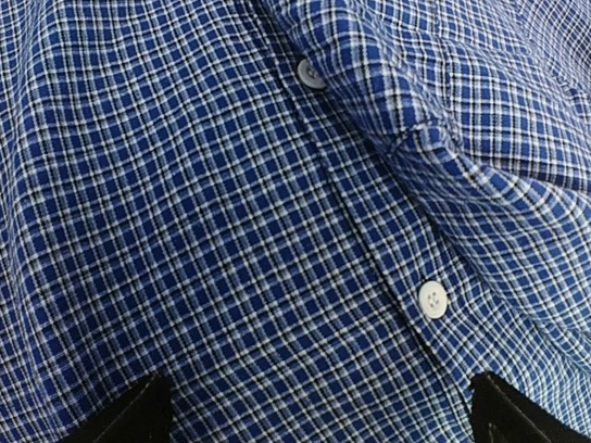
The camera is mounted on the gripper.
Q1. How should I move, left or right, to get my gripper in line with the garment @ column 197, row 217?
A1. left

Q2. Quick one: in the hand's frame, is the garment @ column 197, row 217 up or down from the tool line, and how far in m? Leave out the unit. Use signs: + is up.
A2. +0.039

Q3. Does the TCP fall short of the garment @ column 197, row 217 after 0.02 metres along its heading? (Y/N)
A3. Y

